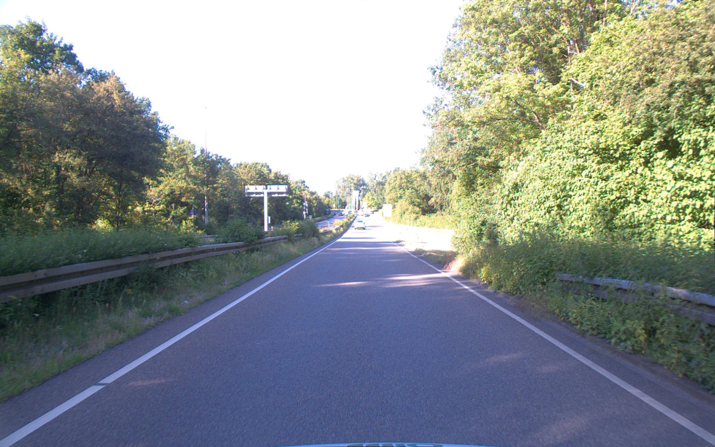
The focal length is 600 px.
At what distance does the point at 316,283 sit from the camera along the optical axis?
51.6 feet

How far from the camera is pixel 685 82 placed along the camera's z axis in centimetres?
995

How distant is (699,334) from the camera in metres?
6.06

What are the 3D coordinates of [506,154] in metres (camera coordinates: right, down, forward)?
(6.53, -2.84, 27.43)

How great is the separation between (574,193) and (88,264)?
11.0 metres

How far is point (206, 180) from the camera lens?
176 feet

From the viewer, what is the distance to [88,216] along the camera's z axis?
3374 centimetres

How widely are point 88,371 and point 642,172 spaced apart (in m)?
11.0

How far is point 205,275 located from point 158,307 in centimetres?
316

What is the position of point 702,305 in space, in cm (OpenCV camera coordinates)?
(334, 81, 593)

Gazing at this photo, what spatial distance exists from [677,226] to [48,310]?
10850 mm

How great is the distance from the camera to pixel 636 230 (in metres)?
11.9

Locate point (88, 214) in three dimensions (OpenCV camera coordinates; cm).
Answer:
(-1547, -31, 3378)

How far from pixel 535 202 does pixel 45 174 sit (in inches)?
1141

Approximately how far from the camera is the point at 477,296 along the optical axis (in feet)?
43.8

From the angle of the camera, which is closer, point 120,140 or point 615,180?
point 615,180

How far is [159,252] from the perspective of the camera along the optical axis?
11.6 metres

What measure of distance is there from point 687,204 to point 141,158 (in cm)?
2761

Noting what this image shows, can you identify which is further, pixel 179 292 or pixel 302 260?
pixel 302 260

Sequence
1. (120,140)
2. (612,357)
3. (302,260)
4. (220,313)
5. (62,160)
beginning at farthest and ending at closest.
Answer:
(120,140) → (62,160) → (302,260) → (220,313) → (612,357)

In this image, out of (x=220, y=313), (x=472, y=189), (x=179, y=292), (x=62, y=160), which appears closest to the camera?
(x=220, y=313)

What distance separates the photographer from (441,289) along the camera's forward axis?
14.7 m

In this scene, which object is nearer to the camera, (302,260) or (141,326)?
(141,326)
